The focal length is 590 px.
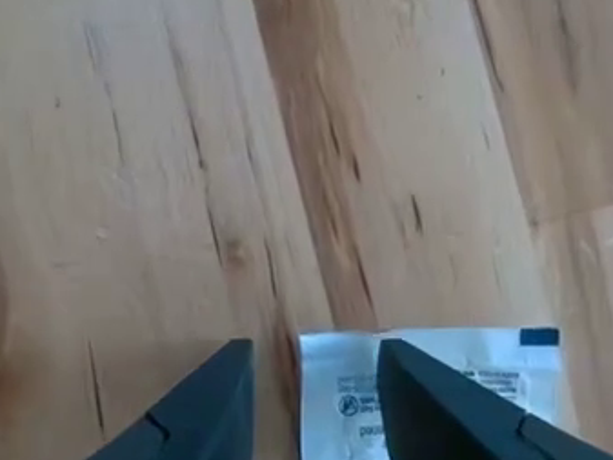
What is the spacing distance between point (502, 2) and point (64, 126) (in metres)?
0.087

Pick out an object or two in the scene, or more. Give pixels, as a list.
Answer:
- flat white square packet [473,370]

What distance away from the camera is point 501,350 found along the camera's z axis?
110 millimetres

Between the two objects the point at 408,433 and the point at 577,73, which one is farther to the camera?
the point at 577,73

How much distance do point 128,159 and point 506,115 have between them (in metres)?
0.072

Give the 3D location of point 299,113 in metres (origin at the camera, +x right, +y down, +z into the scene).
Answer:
(-0.002, -0.021, 0.109)

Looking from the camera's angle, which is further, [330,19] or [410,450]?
[330,19]

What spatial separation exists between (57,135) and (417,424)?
0.076 metres

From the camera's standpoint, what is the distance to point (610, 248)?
0.119 meters

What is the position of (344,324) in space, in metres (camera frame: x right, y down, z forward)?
(0.007, 0.017, 0.107)

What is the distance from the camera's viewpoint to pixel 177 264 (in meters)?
0.102

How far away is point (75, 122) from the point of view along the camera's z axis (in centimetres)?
10.1

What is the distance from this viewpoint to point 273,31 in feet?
0.361

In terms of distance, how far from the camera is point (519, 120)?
11.8 centimetres

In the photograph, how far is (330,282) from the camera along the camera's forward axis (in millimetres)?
107

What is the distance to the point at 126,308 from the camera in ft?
0.328

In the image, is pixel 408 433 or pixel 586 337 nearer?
pixel 408 433
